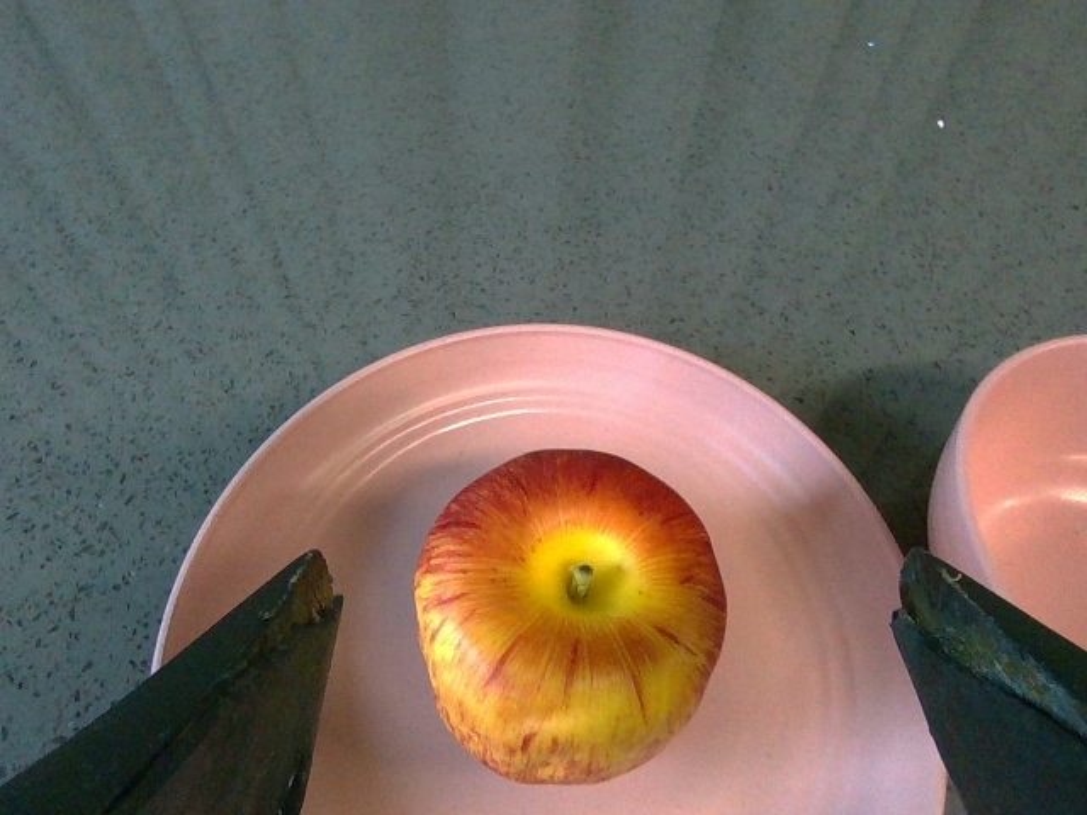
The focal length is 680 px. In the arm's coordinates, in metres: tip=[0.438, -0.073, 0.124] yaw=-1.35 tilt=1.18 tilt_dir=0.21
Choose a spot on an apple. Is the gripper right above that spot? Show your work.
Apple: pixel (571, 590)
Where the gripper would land: (580, 637)
Error right in the picture ~ -0.002 m
Error up in the picture ~ 0.011 m
Picture right, in the arm's axes = (cos(yaw), sin(yaw)) = (cos(-1.35), sin(-1.35)) = (0.219, -0.976)
Picture up, in the arm's axes = (-sin(yaw), cos(yaw)) = (0.976, 0.219)
Move = error right * picture right + error up * picture up = -0.002 * (0.219, -0.976) + 0.011 * (0.976, 0.219) = (0.010, 0.004) m
New position = tip + move = (0.438, -0.073) + (0.010, 0.004) = (0.448, -0.069) m
Length of the move = sqrt(0.010**2 + 0.004**2) = 0.011 m
Lined up (within 0.02 m)? 0.011 < 0.02, so yes
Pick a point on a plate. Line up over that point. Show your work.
Plate: pixel (805, 725)
Where the gripper would land: (580, 637)
Error right in the picture ~ 0.066 m
Error up in the picture ~ 0.001 m
Picture right, in the arm's axes = (cos(yaw), sin(yaw)) = (cos(-1.35), sin(-1.35)) = (0.219, -0.976)
Picture up, in the arm's axes = (-sin(yaw), cos(yaw)) = (0.976, 0.219)
Move = error right * picture right + error up * picture up = 0.066 * (0.219, -0.976) + 0.001 * (0.976, 0.219) = (0.015, -0.064) m
New position = tip + move = (0.438, -0.073) + (0.015, -0.064) = (0.453, -0.137) m
Length of the move = sqrt(0.015**2 + (-0.064)**2) = 0.066 m
Lined up to begin with (within 0.02 m)? 0.066 >= 0.02, so no
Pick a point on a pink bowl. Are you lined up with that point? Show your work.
Pink bowl: pixel (1009, 488)
Where the gripper would land: (580, 637)
Error right in the picture ~ 0.149 m
Error up in the picture ~ 0.073 m
Picture right, in the arm's axes = (cos(yaw), sin(yaw)) = (cos(-1.35), sin(-1.35)) = (0.219, -0.976)
Picture up, in the arm's axes = (-sin(yaw), cos(yaw)) = (0.976, 0.219)
Move = error right * picture right + error up * picture up = 0.149 * (0.219, -0.976) + 0.073 * (0.976, 0.219) = (0.104, -0.129) m
New position = tip + move = (0.438, -0.073) + (0.104, -0.129) = (0.542, -0.202) m
Length of the move = sqrt(0.104**2 + (-0.129)**2) = 0.166 m
Lined up (within 0.02 m)? 0.166 >= 0.02, so no
